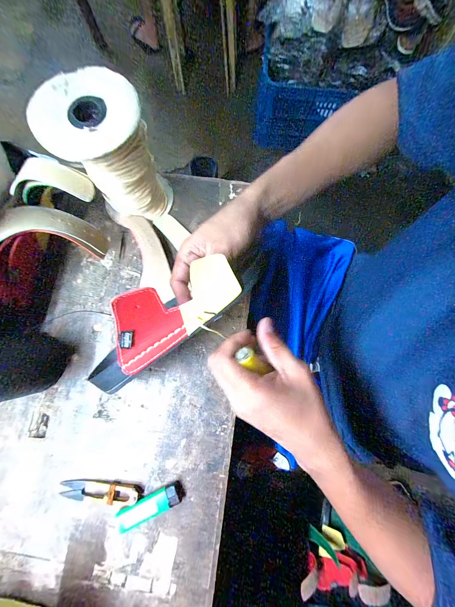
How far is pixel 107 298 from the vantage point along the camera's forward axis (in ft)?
1.09

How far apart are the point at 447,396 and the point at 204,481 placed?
0.29 metres

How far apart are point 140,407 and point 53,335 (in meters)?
0.16

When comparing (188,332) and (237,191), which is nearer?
(188,332)

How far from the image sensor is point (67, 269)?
0.34 meters

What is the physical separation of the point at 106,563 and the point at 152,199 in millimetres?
464

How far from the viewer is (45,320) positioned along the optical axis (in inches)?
12.65

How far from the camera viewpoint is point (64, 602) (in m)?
0.26

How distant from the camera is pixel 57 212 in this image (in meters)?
0.27

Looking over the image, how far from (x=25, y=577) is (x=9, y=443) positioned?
15.3 cm

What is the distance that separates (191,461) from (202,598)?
5.67 inches

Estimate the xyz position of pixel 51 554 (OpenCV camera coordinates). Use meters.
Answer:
(-0.215, 0.306, 0.276)

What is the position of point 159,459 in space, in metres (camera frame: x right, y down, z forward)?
(-0.088, 0.200, 0.291)

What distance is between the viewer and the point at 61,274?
0.34 meters

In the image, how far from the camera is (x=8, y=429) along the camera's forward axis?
0.30 metres

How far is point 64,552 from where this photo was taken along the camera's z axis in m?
0.28

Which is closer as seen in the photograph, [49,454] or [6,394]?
[6,394]

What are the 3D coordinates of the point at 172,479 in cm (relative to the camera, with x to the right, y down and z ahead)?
(-6.9, 22.1, 28.5)

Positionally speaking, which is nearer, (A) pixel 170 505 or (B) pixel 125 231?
(A) pixel 170 505

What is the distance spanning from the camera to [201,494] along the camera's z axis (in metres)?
0.28

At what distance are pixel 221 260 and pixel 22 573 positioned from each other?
441mm
